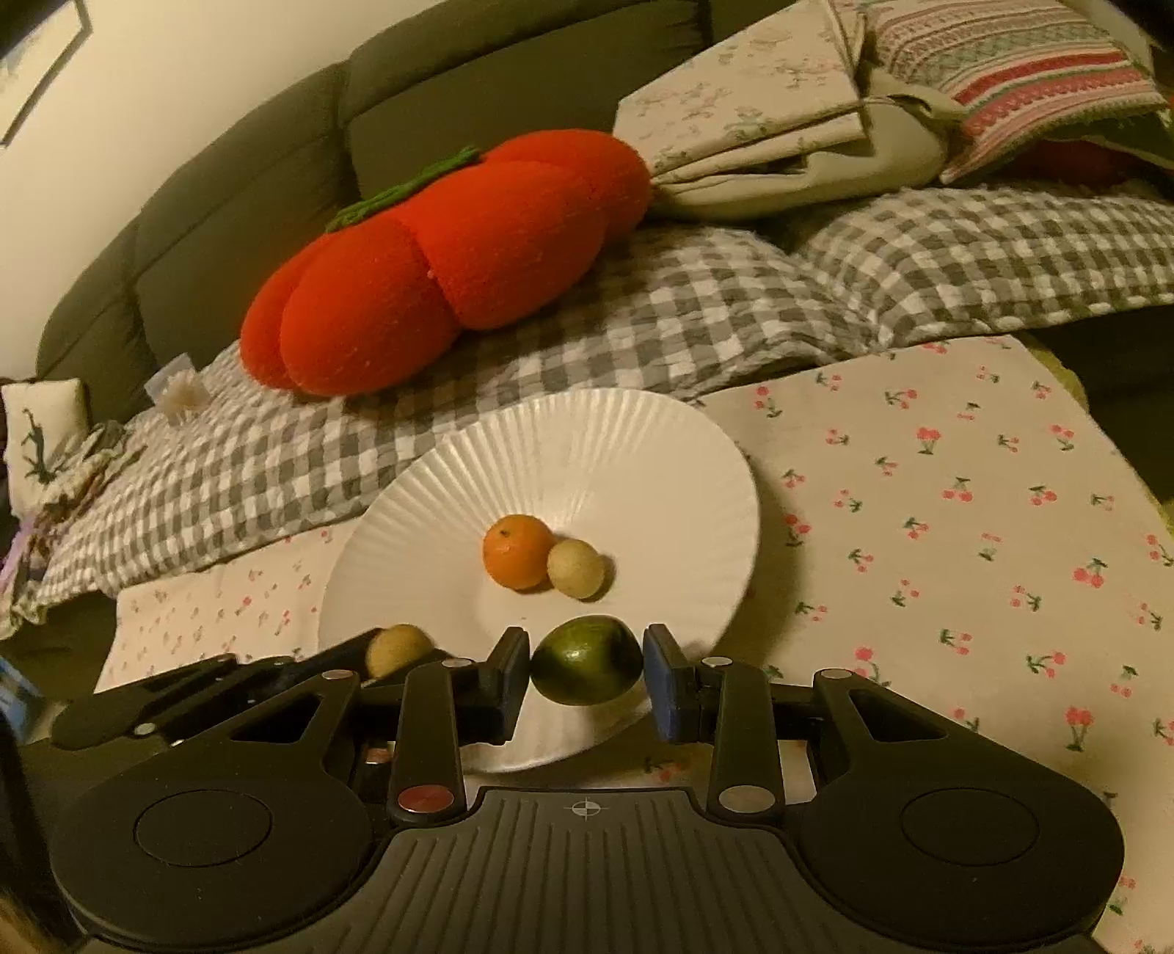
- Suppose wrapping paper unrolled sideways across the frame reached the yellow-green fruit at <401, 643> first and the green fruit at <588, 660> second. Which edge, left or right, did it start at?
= left
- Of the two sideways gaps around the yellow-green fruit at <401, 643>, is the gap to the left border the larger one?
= no
